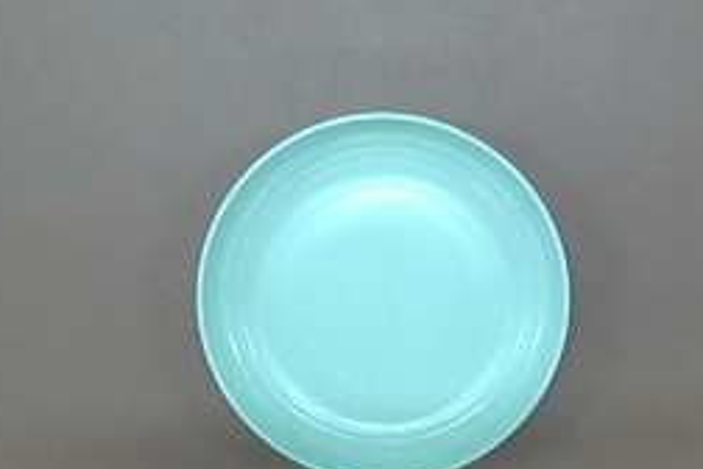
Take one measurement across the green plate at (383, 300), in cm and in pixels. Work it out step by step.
Physical size: about 19.9 cm
Edges: (196, 298), (570, 298)
Size in the image = 570 - 196 = 374 px
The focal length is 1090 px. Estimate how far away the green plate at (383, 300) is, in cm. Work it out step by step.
Depth = focal length * physical size / size in the image = 1090 * 19.9 / 374 = 58.0 cm
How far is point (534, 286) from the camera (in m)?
0.58
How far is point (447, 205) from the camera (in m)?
0.58
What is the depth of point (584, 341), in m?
0.60
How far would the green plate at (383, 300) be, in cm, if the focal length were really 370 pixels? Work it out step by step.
Depth = focal length * physical size / size in the image = 370 * 19.9 / 374 = 19.7 cm
